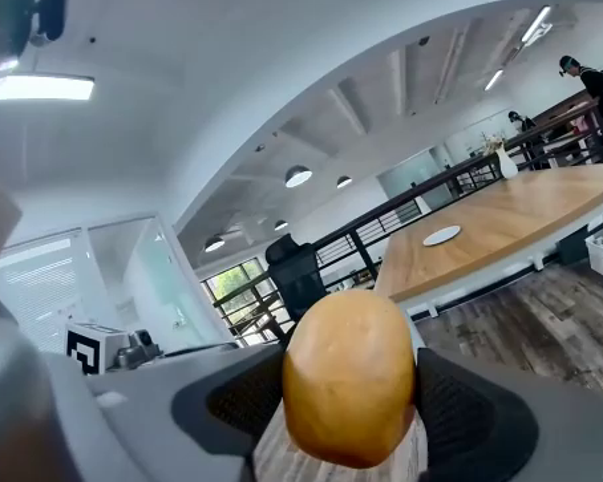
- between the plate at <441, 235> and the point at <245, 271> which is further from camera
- The point at <245, 271>
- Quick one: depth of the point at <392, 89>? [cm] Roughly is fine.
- 431cm
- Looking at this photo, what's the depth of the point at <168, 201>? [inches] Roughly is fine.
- 108in
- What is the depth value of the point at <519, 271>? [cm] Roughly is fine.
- 93cm
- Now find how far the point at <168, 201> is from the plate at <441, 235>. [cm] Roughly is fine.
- 329cm
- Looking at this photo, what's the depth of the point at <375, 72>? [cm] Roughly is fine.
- 356cm
